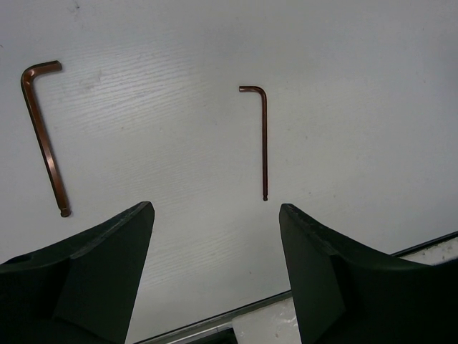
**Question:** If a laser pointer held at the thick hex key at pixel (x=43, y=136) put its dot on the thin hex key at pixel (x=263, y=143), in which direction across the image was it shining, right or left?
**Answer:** Right

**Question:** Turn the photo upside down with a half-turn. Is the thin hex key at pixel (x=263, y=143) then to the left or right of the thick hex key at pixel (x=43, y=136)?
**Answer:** Left

